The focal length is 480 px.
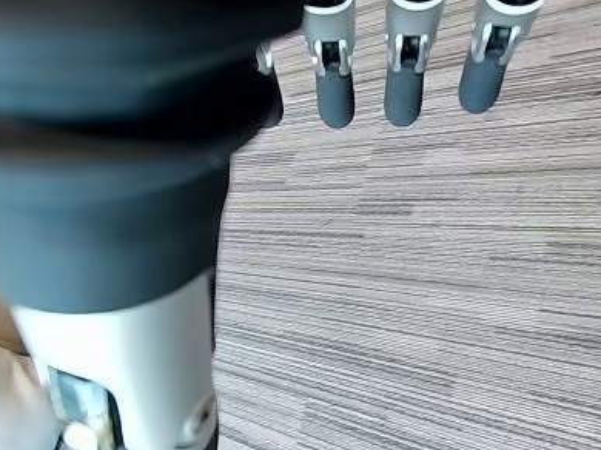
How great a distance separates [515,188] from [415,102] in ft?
1.778

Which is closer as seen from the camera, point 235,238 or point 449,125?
point 449,125

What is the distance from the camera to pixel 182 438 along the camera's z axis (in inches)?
3.54

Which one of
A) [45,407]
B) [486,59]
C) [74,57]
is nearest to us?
[74,57]

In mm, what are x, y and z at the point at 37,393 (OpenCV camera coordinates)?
(-580, 373, 1105)

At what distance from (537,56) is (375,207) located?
327 mm

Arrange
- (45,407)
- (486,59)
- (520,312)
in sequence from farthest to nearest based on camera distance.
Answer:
(45,407) → (520,312) → (486,59)

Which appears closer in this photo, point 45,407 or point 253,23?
point 253,23

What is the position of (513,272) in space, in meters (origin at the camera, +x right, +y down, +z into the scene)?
(0.277, 0.061, 0.628)

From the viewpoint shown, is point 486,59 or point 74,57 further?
point 486,59

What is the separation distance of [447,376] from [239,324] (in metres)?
0.396

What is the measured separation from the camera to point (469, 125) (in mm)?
740

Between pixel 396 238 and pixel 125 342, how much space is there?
0.704 metres

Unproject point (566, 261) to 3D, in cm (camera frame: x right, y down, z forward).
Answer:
(32.6, 4.4, 59.2)

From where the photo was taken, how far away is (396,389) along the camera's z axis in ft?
2.207

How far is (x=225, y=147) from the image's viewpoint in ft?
0.208

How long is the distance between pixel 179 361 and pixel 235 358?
824 millimetres

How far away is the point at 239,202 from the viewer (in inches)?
39.73

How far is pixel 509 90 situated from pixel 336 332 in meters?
0.450

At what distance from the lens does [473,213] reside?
0.688 m

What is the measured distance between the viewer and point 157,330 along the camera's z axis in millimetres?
73

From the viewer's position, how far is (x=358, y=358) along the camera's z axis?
0.726 m

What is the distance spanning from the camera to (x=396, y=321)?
70.8cm
